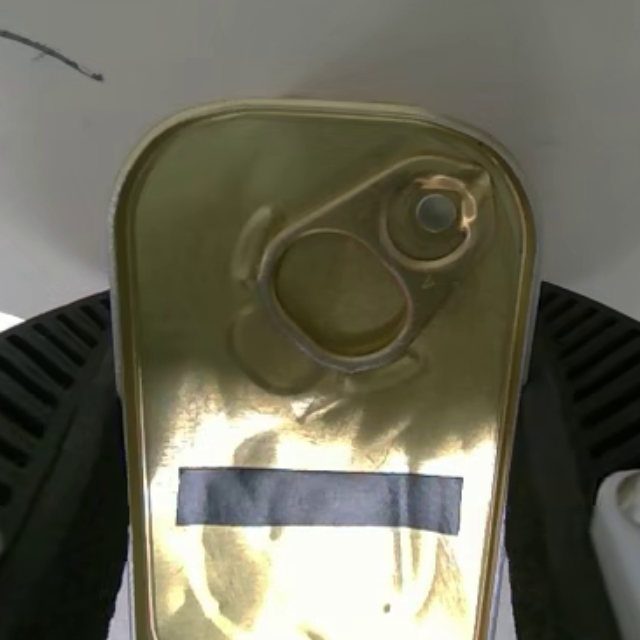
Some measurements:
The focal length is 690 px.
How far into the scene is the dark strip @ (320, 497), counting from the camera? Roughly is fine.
Around 0.09 metres.
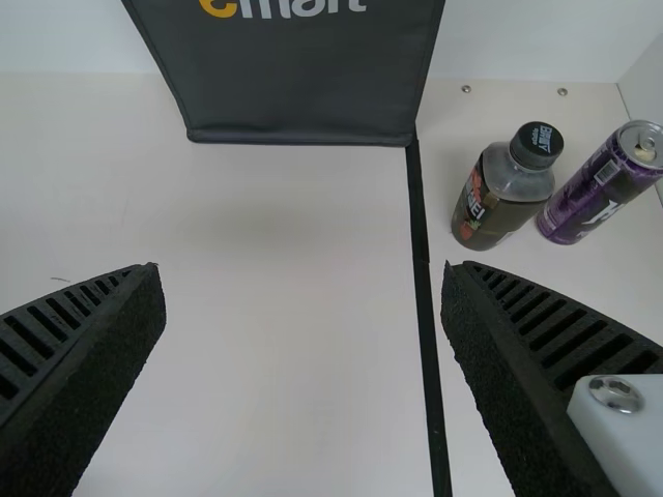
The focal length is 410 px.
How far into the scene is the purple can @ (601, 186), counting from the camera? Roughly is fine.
Around 0.39 metres.
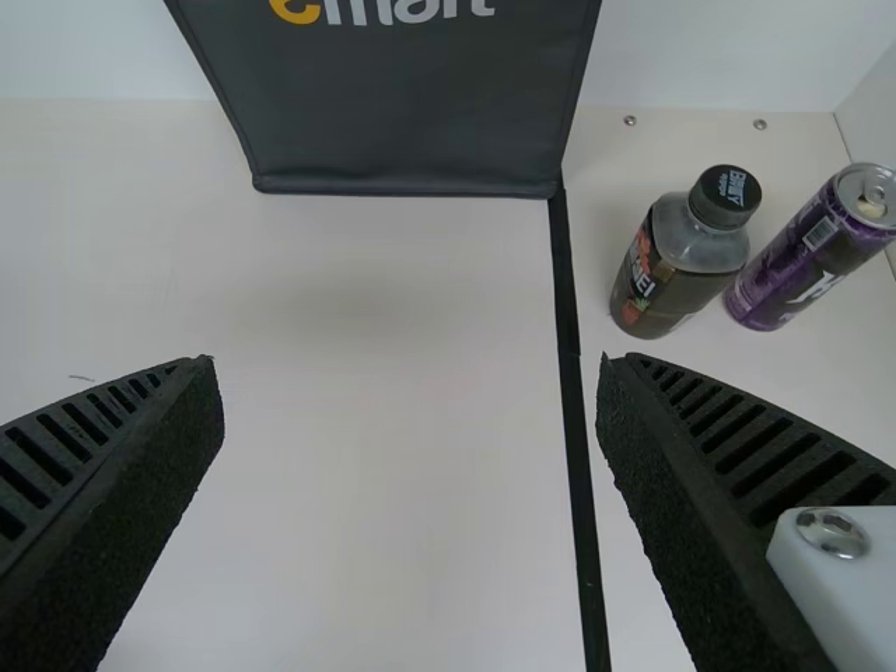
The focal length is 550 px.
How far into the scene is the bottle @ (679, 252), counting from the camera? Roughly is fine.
Around 0.37 metres.
